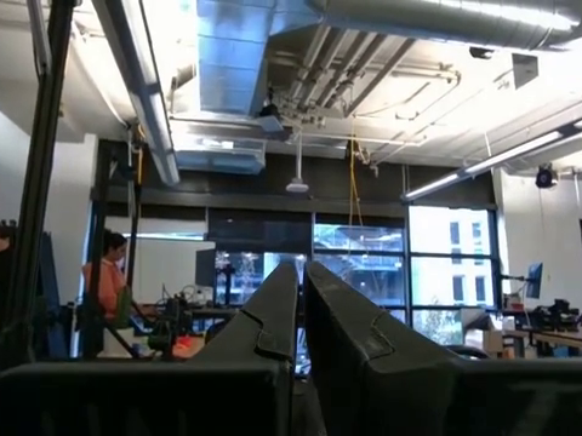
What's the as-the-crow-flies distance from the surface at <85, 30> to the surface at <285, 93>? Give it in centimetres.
It's about 170.4 centimetres.

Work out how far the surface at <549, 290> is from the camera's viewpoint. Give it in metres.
Around 4.629 metres.

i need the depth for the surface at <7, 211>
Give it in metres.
I'd estimate 3.459 metres.

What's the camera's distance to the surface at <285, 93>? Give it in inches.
Roughly 144.2 inches.

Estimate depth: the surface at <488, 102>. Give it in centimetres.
The camera is 371.3 centimetres from the surface at <488, 102>.

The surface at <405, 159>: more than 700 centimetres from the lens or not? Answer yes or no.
no

